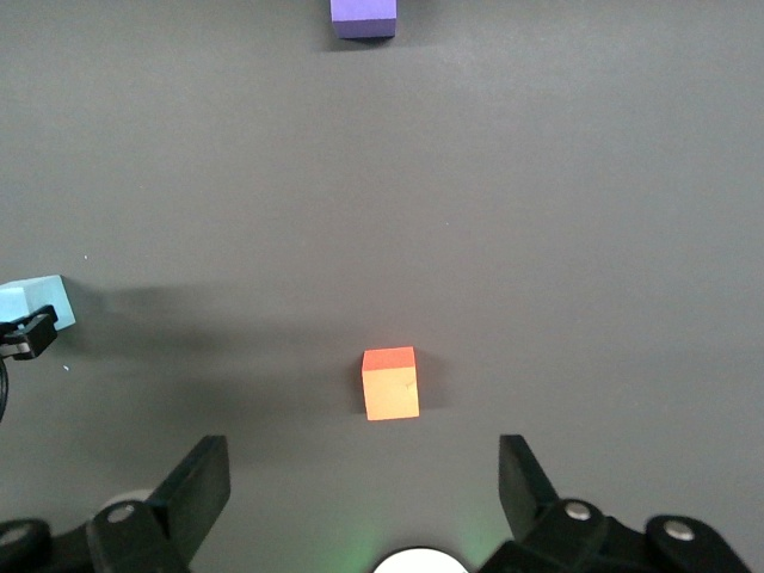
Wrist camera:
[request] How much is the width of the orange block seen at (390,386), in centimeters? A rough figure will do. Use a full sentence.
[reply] The orange block seen at (390,386) is approximately 6 cm in width.
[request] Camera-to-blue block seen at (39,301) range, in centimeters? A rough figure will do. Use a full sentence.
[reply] The blue block seen at (39,301) appears at a camera distance of 50 cm.
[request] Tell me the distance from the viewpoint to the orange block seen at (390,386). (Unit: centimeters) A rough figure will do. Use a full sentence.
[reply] The orange block seen at (390,386) sits 52 cm from the camera.
